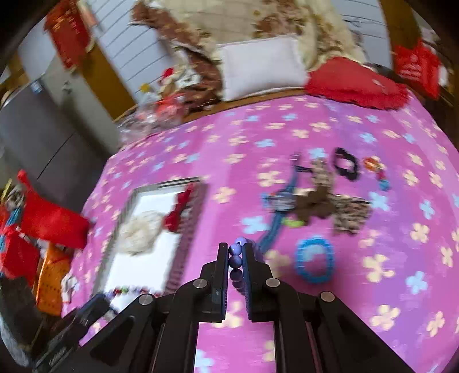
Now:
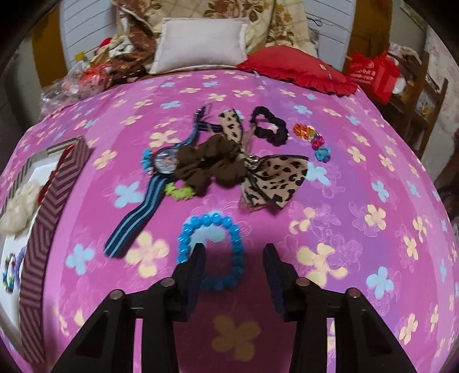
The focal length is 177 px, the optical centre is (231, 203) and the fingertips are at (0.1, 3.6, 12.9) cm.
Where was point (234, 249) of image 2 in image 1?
[328, 259]
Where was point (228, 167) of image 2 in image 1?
[325, 207]
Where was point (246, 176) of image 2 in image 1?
[335, 212]
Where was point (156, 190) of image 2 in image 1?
[275, 222]
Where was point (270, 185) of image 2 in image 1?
[349, 217]
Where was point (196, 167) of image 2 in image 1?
[305, 208]
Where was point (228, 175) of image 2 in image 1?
[324, 212]
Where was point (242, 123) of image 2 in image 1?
[328, 164]
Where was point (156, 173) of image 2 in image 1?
[274, 210]
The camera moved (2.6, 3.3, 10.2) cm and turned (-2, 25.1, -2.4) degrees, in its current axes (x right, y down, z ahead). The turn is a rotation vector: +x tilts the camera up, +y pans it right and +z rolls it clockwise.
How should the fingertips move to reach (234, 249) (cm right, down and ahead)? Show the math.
Match in image 1: (328, 259)
Lens distortion: too large to triangulate
Estimated depth ≈ 14.2 cm
Right of the camera = (x − centre x) × depth ÷ focal length = (234 − 231) × 14.2 ÷ 177 = 0.2 cm
Down from the camera = (y − centre y) × depth ÷ focal length = (249 − 203) × 14.2 ÷ 177 = 3.7 cm
From the fingertips = (right, down, depth) − fingertips = (0.2, 3.7, 14.2) − (0.1, 3.6, 12.9) = (0.1, 0.1, 1.3) cm
Would the fingertips close on that exact spot? maybe
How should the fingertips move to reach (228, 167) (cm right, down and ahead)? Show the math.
Match in image 1: (325, 207)
Lens distortion: large, but it has little effect on this depth
Corrected for the turn = (325, 207) rotated by (2, -25.1, 2.4) degrees = (240, 203)
Disparity in y = 203 − 167 = 36 px
Pixels from centre = 203 − 203 = 0 px
Depth = (focal length × move down − pixels from centre × move ahead) ÷ disparity = (177 × 3.3 − 0 × 10.2) ÷ 36 = (584.1 − 0) ÷ 36 = 584.1 ÷ 36 = 16.2 cm
Right of the camera = (x − centre x) × depth ÷ focal length = (228 − 231) × 16.2 ÷ 177 = -0.3 cm
Down from the camera = (y − centre y) × depth ÷ focal length = (167 − 203) × 16.2 ÷ 177 = -3.3 cm
From the fingertips = (right, down, depth) − fingertips = (-0.3, -3.3, 16.2) − (0.1, 3.6, 12.9) = (-0.4, -6.9, 3.3) cm
Would the fingertips close on that exact spot? no
